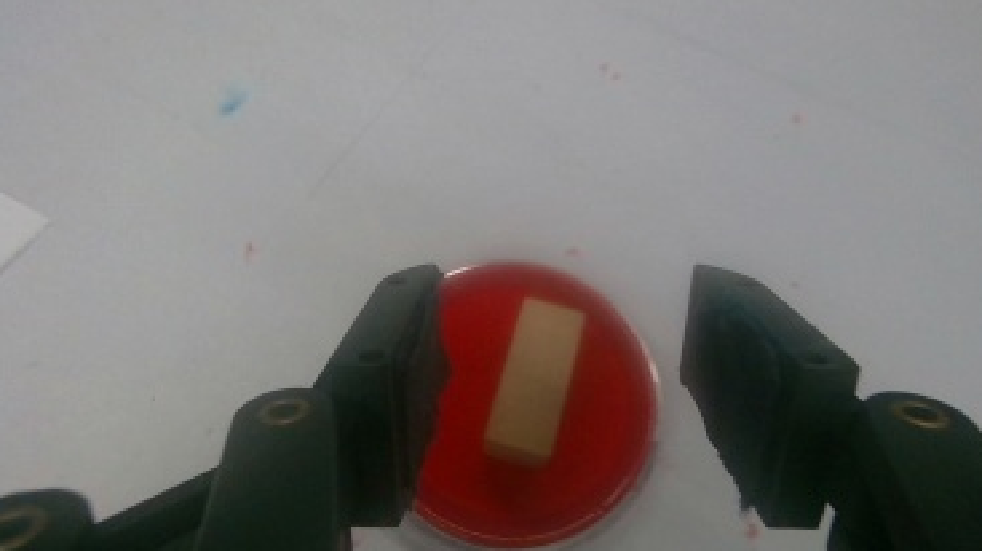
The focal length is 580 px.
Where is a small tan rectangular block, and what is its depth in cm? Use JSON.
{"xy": [533, 381], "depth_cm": 13.1}
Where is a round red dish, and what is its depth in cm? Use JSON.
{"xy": [611, 413], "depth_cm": 15.1}
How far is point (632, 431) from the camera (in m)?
0.15
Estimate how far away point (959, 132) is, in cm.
22.4
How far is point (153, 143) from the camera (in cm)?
19.3
